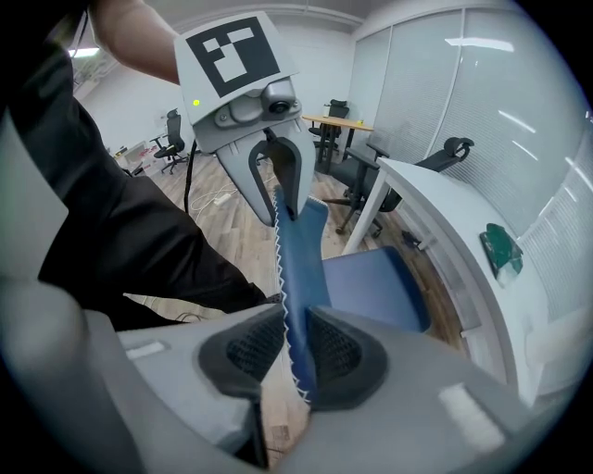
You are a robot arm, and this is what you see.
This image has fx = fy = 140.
The surface at (391, 168) — depth? I need it in cm.

43.2 centimetres

Can you see whether the surface at (390, 181) or the surface at (322, 192) is farther from the camera?

The surface at (322, 192)

Please tell me the depth of the surface at (273, 133) as seen from the camera. I need it in cm.

11.8 centimetres

How far into the scene is the surface at (349, 325), counting from the camera? I need it in cm.

6.5 centimetres

